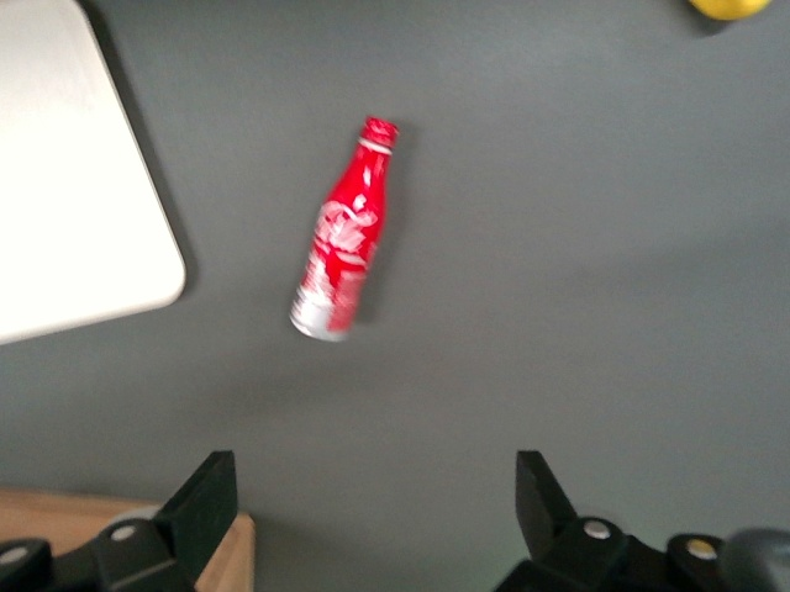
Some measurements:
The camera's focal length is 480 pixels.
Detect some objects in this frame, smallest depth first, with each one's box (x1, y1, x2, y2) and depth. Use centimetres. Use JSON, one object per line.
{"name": "red bottle", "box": [291, 117, 397, 340], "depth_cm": 37.6}
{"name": "white tray", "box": [0, 0, 185, 343], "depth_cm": 42.4}

